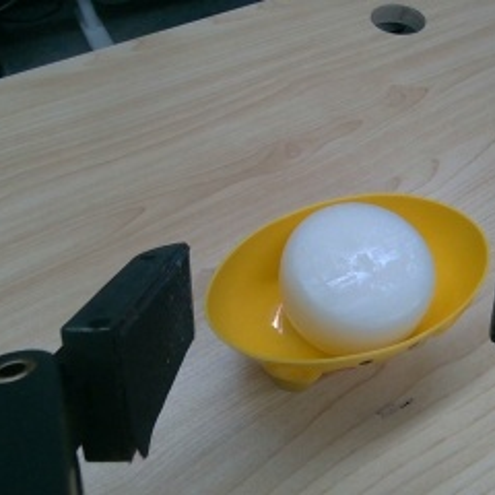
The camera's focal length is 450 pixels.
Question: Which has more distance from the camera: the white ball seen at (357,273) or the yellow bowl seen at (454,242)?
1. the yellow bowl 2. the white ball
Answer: 1

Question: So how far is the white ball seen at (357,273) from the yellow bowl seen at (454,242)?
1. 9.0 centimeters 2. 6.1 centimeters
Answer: 2

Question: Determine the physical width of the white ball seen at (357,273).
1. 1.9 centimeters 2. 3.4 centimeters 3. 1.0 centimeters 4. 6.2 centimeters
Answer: 4

